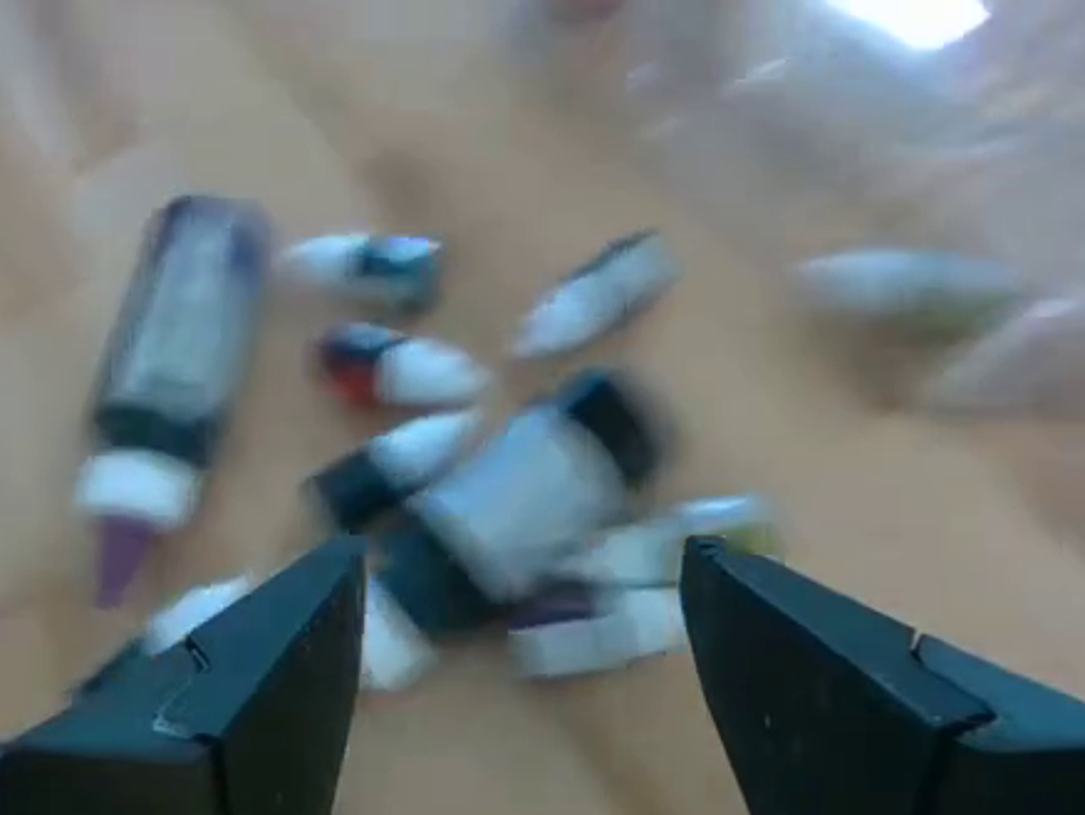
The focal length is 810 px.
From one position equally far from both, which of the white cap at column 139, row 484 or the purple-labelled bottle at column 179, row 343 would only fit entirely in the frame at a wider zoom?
the purple-labelled bottle
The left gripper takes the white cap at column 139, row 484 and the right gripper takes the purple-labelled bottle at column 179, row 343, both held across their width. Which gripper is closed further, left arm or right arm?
left arm
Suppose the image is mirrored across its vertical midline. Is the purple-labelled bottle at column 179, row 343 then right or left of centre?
right
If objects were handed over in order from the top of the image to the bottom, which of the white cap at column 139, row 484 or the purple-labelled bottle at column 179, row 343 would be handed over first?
the purple-labelled bottle
